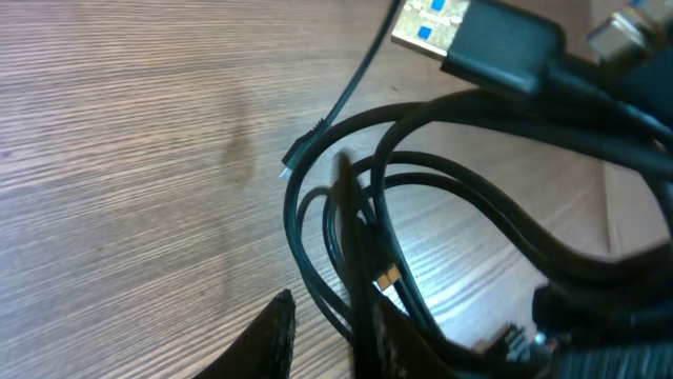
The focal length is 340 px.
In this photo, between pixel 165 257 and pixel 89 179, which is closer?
pixel 89 179

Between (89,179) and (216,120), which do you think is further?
(216,120)

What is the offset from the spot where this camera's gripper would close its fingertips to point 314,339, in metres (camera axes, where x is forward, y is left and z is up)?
(0.208, 0.019, -0.099)

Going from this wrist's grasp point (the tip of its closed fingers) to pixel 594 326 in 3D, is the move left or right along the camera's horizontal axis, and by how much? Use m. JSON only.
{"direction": "right", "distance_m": 0.066}

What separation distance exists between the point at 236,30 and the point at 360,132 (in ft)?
0.452

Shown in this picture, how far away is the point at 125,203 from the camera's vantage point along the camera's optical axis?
8.63 inches

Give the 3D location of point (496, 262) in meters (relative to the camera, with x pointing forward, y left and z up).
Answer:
(0.465, -0.219, -0.099)

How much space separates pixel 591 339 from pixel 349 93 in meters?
0.271

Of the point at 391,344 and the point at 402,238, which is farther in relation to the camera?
the point at 402,238

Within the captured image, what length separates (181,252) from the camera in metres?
0.239

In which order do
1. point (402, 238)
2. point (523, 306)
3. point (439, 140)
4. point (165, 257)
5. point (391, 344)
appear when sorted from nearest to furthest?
point (391, 344), point (165, 257), point (402, 238), point (439, 140), point (523, 306)

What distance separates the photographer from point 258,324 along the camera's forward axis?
0.073m

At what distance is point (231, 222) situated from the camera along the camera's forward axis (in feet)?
0.850

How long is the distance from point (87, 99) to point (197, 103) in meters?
0.064

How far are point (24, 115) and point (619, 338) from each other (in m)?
0.279

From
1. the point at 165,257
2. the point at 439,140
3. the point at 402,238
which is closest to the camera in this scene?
the point at 165,257

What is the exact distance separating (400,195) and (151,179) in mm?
231

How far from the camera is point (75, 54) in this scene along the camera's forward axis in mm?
203

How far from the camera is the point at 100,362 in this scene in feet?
0.701

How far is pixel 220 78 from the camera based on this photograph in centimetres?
25.2

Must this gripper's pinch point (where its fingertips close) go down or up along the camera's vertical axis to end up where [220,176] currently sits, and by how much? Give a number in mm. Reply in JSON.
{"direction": "up", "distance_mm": 44}

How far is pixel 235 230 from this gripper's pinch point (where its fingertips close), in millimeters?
183

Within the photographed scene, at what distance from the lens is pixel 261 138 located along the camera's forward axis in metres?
0.271

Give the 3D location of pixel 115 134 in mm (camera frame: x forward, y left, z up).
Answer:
(215, 141, 36)

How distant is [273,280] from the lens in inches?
10.99

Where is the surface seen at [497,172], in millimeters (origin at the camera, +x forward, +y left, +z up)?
(461, -218, 25)
